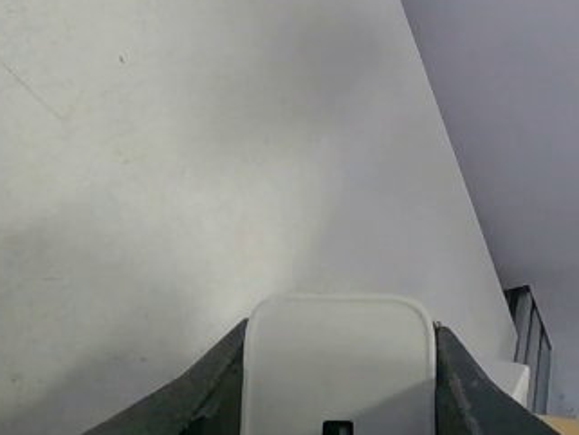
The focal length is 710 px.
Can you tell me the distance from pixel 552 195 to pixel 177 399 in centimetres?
56.2

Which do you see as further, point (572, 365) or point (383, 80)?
point (572, 365)

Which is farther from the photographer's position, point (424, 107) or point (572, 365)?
point (572, 365)

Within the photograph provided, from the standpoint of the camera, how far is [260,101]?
11.10 inches

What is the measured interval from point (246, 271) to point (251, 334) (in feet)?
0.405

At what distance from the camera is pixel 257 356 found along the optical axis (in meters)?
0.116

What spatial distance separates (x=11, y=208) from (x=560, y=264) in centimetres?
55.7

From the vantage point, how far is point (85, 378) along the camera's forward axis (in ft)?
0.553

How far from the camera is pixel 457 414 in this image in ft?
0.304

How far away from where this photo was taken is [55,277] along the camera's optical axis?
16.9 centimetres

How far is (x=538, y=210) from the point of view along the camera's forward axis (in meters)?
0.613

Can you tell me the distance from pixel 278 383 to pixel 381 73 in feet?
1.132

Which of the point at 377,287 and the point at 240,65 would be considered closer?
the point at 240,65

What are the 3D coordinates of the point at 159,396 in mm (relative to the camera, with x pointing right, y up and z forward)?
(-18, -26, 102)

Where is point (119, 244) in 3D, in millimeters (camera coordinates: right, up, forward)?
(-44, -7, 191)

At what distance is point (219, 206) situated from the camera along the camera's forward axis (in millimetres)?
237

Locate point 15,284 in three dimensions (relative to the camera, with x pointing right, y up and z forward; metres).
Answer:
(-0.059, -0.015, 0.160)

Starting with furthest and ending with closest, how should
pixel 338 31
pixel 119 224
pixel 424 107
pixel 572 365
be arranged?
pixel 572 365
pixel 424 107
pixel 338 31
pixel 119 224

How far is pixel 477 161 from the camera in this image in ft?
2.027

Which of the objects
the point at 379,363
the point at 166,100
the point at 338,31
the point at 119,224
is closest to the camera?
the point at 379,363

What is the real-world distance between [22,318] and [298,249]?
13.4 centimetres

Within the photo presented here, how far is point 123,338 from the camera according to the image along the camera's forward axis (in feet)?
0.600

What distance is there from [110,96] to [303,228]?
0.345ft
